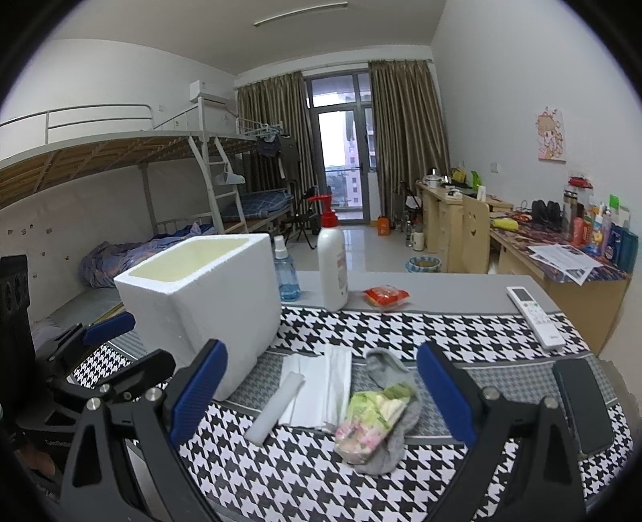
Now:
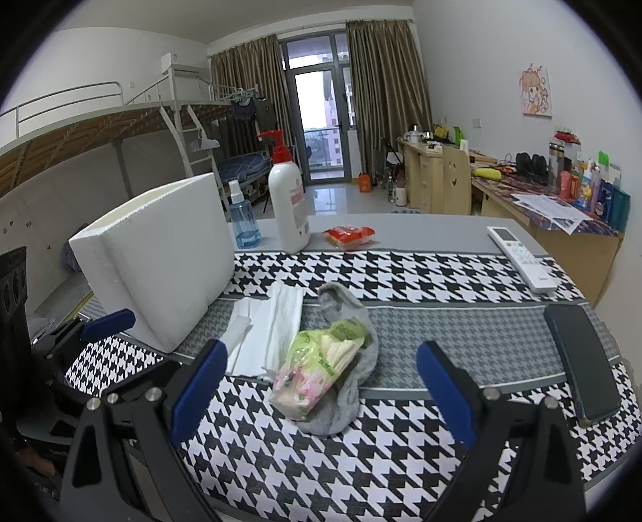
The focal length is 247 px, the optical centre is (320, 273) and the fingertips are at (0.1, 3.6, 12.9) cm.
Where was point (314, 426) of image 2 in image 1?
[369, 468]
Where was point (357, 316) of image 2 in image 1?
[406, 381]
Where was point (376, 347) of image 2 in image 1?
[419, 404]
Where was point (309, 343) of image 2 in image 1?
[367, 402]
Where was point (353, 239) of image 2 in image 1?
[390, 301]
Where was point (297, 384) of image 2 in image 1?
[357, 435]
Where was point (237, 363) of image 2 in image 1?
[294, 415]
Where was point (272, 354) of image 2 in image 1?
[331, 410]
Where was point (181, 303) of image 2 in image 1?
[235, 356]
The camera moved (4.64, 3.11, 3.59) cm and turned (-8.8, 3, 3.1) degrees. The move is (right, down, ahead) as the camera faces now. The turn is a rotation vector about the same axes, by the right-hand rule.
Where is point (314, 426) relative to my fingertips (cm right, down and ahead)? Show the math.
In image 1: (369, 468)
Lens distortion: too large to triangulate
Depth ≈ 14.9 cm
Right of the camera ≈ -0.4 cm
Down from the camera ≈ 10.8 cm
Offset = (right, down, depth) − fingertips = (-0.4, 10.8, 14.9) − (0.1, 3.6, 12.9) = (-0.5, 7.2, 2.0) cm
Is that point where the fingertips would close? no
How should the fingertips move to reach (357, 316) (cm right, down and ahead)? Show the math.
In image 1: (406, 381)
Lens distortion: too large to triangulate
Depth ≈ 21.0 cm
Right of the camera ≈ 3.2 cm
Down from the camera ≈ 3.8 cm
Offset = (right, down, depth) − fingertips = (3.2, 3.8, 21.0) − (0.1, 3.6, 12.9) = (3.1, 0.2, 8.1) cm
Is that point where the fingertips would close? no
